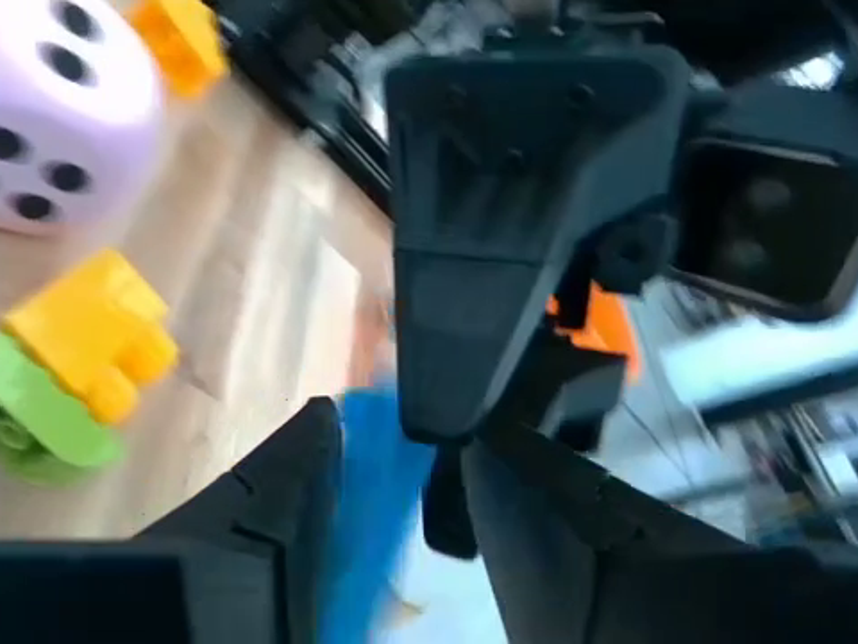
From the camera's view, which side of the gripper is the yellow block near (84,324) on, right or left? left
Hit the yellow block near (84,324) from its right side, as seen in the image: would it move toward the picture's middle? no
